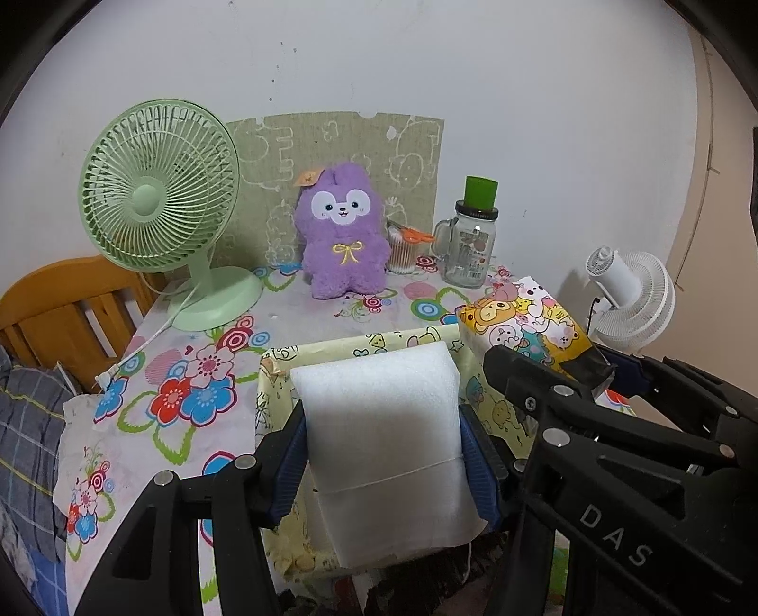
The estimated width of the purple plush toy is 13.1 cm.
The Euclidean distance from the white foam block located at (x=383, y=454) to the green desk fan located at (x=156, y=203) measures 32.0 cm.
The camera sees the purple plush toy at a depth of 40.4 cm.
